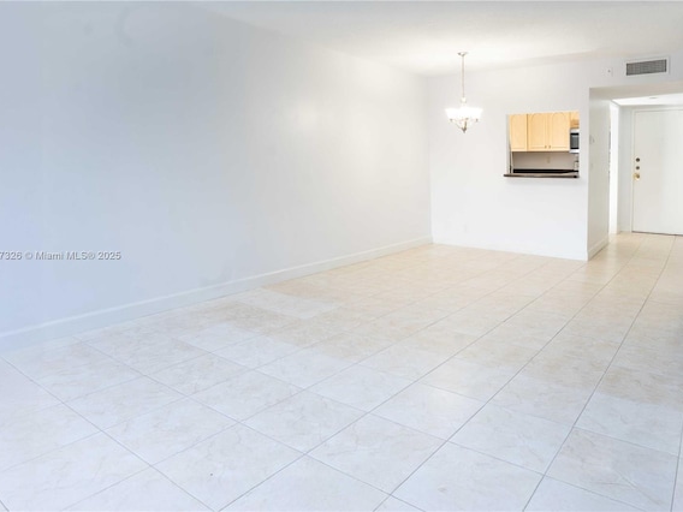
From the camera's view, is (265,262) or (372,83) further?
(372,83)

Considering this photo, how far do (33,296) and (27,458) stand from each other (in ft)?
5.97

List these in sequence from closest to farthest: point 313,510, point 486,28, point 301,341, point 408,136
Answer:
point 313,510 < point 301,341 < point 486,28 < point 408,136

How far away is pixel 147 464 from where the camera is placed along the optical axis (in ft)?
7.37

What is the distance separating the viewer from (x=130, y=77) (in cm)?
413

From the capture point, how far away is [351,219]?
6421mm

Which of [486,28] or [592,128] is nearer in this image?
[486,28]

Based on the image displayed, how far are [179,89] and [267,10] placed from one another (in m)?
1.01

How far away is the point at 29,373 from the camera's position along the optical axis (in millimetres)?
3292

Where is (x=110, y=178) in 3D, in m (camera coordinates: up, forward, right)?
(0.61, 4.09, -1.83)

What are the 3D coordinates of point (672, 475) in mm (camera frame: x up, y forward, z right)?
(-886, 2039, 1337)

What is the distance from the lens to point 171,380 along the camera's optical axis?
311 centimetres

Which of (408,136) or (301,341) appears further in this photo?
(408,136)

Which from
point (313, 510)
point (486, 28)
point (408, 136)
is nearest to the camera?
point (313, 510)

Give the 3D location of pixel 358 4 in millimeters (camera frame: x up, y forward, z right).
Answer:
(1982, 4021, 138)

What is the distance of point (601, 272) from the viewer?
575 centimetres

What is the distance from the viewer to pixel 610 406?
8.55 feet

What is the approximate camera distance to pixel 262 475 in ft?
7.04

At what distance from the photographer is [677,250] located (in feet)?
22.7

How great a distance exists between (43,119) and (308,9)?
2203mm

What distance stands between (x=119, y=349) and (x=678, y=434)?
134 inches

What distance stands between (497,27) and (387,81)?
7.43ft

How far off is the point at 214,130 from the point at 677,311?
14.1 feet
